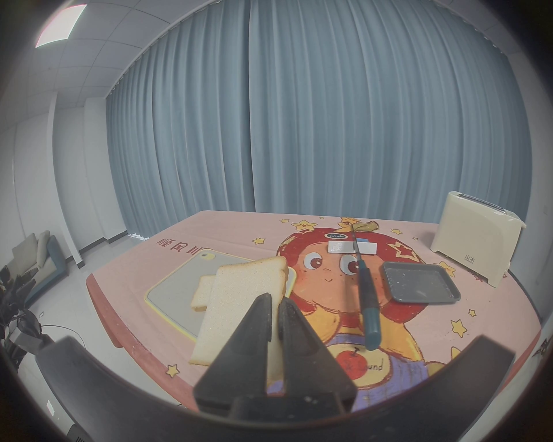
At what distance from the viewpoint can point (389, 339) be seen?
0.137 metres

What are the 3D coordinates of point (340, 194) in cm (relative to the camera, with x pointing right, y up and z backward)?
(43.7, 18.2, -96.8)

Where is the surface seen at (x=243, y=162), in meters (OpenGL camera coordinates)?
(-0.247, 0.438, -1.056)

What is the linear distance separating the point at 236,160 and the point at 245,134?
0.205m

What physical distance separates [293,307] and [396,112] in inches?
47.24

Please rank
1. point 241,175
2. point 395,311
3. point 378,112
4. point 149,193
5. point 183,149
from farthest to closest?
point 149,193 → point 183,149 → point 241,175 → point 378,112 → point 395,311

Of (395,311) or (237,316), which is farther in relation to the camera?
(395,311)

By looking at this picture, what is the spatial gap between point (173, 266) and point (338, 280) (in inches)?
14.45

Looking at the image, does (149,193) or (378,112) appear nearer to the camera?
(378,112)

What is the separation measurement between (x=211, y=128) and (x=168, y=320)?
1313 millimetres

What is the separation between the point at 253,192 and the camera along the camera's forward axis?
115.6 centimetres

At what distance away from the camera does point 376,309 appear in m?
0.140

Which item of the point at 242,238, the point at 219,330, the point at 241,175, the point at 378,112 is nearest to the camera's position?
the point at 219,330

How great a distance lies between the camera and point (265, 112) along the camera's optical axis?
90.6 cm

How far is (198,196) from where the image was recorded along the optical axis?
4.460ft

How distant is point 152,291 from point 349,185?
108.7cm

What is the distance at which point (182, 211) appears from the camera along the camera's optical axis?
1499mm

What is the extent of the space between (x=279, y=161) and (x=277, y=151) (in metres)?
0.077

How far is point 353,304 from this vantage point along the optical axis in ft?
0.668

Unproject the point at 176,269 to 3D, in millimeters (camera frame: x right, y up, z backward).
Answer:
(-230, -110, -297)

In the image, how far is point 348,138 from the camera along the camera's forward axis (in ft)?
2.704

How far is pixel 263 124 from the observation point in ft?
3.064

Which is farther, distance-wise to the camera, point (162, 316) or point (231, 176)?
point (231, 176)
